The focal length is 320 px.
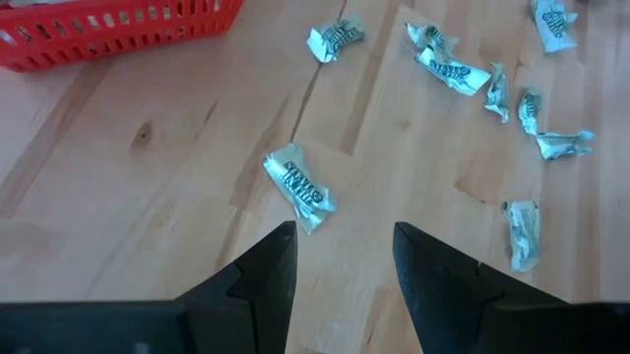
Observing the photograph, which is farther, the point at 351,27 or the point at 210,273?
the point at 351,27

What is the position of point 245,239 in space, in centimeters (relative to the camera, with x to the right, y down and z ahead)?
(-4.4, 3.6, 19.4)

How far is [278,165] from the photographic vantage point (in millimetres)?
202

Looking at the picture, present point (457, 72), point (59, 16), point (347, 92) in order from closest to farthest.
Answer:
point (59, 16)
point (347, 92)
point (457, 72)

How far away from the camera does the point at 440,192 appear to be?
0.807 feet

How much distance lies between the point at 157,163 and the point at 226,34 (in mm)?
101

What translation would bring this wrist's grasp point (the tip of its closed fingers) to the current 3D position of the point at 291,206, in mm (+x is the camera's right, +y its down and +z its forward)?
(-27, -2, 98)

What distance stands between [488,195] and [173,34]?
25.9cm

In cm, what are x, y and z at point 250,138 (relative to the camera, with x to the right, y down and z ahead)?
(-4.4, -2.8, 20.9)

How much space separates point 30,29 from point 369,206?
205 mm

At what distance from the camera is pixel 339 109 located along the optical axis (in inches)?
9.22

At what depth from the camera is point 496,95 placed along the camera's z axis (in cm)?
27.7

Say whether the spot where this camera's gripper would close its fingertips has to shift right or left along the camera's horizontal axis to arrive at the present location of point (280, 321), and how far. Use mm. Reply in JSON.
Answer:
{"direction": "left", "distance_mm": 19}

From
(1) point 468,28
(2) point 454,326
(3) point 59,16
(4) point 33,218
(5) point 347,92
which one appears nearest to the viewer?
(2) point 454,326

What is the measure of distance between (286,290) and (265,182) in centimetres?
12.6

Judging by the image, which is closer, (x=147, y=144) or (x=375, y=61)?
(x=147, y=144)

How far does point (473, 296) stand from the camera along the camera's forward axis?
6.1 centimetres

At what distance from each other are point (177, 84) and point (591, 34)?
440 millimetres

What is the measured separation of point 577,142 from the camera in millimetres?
293

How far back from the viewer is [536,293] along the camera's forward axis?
0.061m

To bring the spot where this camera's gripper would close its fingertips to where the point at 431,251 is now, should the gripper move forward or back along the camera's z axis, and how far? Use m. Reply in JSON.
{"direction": "back", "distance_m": 0.028}

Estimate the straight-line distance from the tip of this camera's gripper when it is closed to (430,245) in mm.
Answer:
32

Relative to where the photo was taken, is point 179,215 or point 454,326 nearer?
point 454,326

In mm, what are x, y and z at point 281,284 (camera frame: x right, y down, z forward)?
(-9, 25, 77)

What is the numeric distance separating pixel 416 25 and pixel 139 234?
0.269m

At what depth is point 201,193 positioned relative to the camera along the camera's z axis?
0.192 metres

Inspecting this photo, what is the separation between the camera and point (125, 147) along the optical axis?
0.605 feet
